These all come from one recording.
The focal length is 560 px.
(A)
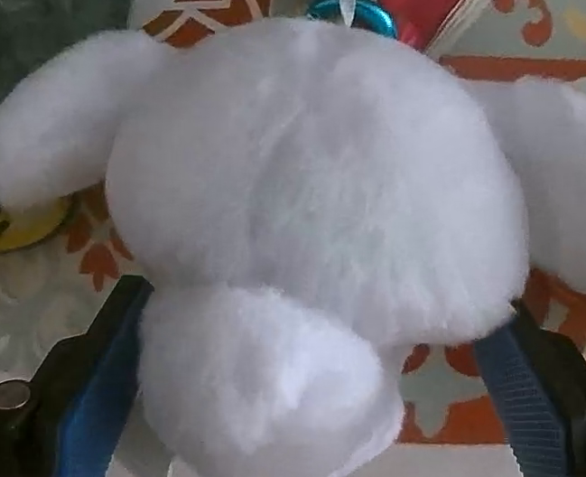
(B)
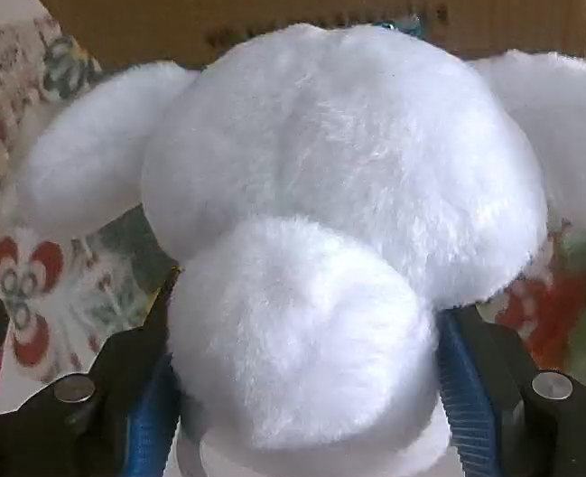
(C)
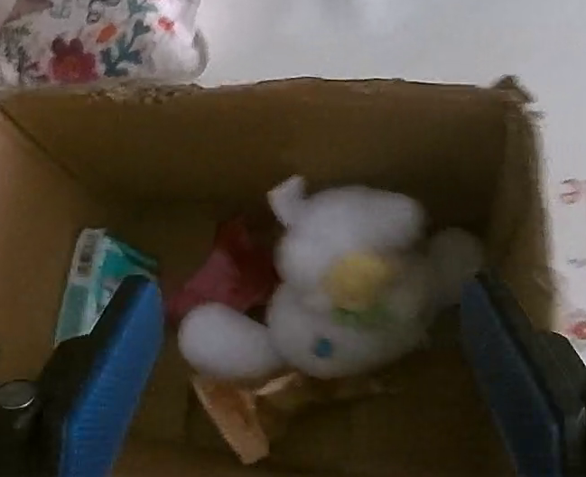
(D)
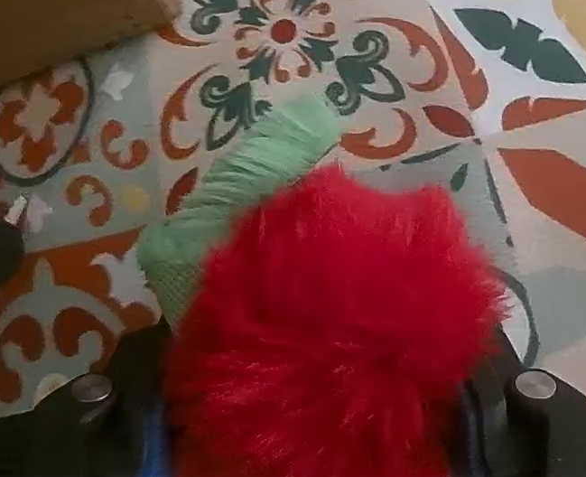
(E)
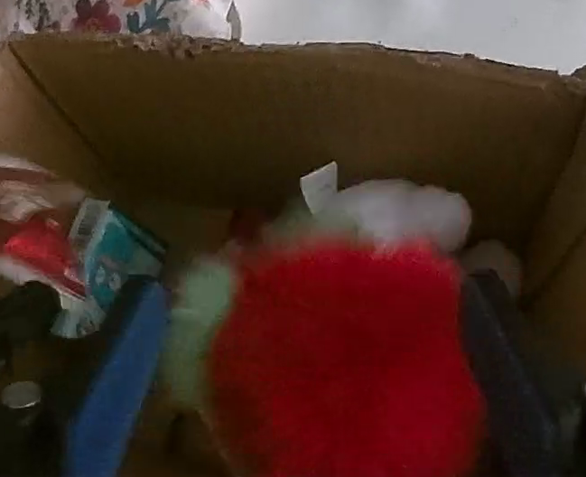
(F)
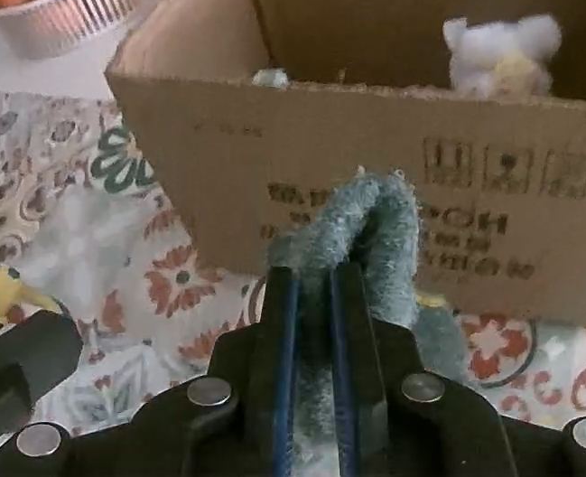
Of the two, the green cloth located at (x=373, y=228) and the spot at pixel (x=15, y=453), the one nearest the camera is the spot at pixel (x=15, y=453).
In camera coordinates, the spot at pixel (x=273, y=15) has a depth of 0.332 m.
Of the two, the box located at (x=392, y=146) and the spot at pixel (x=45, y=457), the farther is the box located at (x=392, y=146).
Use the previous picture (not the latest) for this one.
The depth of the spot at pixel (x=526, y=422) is 0.080 m.
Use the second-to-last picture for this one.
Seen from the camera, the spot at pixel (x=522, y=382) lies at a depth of 0.083 m.
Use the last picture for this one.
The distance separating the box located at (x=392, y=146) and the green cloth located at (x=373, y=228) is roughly 0.066 m.
